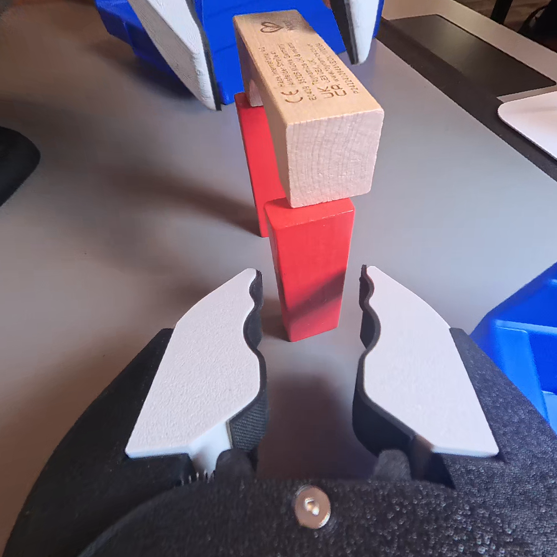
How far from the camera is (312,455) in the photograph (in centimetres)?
14.1

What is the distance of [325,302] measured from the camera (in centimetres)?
14.9

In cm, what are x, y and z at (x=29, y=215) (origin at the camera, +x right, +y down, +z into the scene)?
(-18.4, -4.6, 26.2)

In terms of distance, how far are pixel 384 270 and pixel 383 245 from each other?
0.86 inches

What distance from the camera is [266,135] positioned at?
164 millimetres

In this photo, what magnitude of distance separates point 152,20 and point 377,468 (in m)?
0.15

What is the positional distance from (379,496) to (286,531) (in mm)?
16

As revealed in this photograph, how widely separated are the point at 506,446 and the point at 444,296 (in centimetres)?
14.3

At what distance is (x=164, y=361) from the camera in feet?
0.28

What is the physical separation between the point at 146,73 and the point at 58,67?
0.11m

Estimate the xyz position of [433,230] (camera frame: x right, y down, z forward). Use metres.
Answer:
(0.116, -0.035, 0.216)

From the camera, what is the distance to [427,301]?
182mm

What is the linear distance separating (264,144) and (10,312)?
18.3cm

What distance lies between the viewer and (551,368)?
4.91 inches

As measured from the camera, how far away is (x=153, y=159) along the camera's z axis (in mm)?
294

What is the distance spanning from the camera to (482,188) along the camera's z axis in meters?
0.24

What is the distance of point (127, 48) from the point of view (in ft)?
1.49

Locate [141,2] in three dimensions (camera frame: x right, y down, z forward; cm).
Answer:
(-4.2, -8.9, 11.0)
